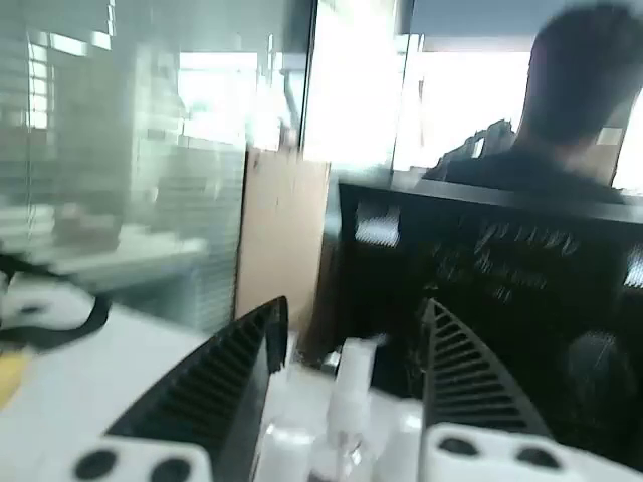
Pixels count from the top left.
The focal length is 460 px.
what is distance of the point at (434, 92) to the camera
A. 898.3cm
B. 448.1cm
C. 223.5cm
C
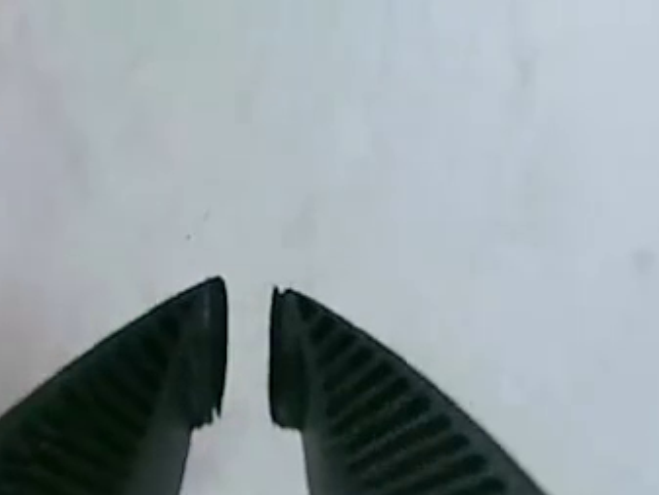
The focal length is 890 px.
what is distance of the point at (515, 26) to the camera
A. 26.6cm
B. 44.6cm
A
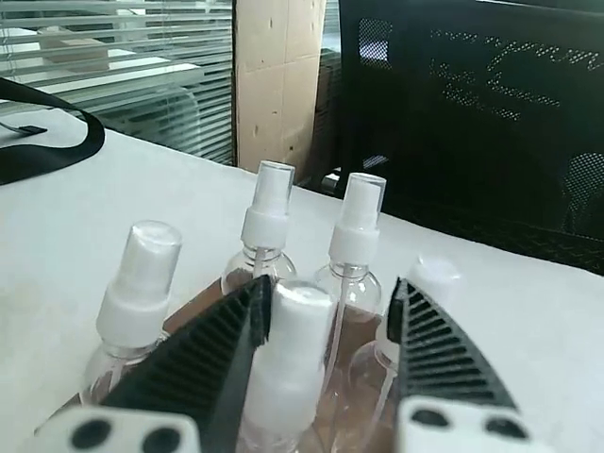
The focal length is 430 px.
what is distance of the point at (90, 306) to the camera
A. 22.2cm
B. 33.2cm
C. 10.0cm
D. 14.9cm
B
